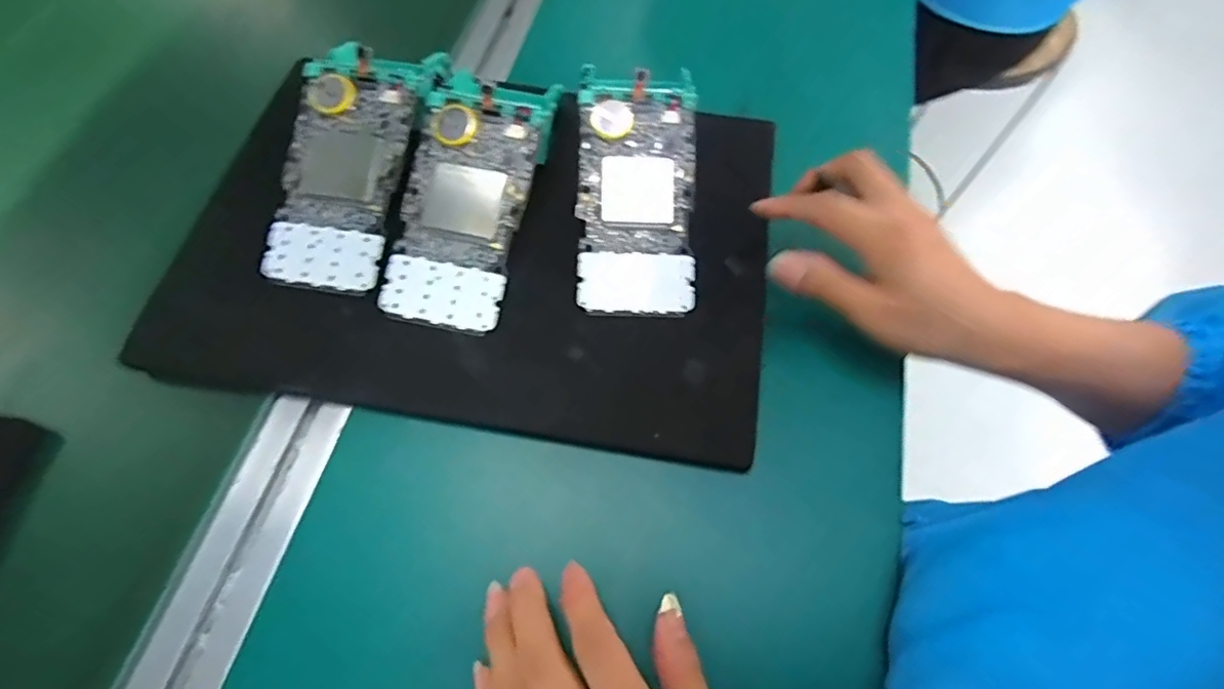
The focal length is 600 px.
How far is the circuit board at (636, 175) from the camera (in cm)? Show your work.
Endpoints: (636, 70), (635, 315)
True size: about 14.5 cm
Size in pixels = sqrt((636 - 635)^2 + (315 - 70)^2) = 245 px
Depth = focal length * true size / size in pixels = 600 * 14.5 / 245 = 35.5 cm
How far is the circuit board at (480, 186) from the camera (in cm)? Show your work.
Endpoints: (495, 81), (434, 325)
True size: about 14.5 cm
Size in pixels = sqrt((495 - 434)^2 + (325 - 81)^2) = 252 px
Depth = focal length * true size / size in pixels = 600 * 14.5 / 252 = 34.5 cm
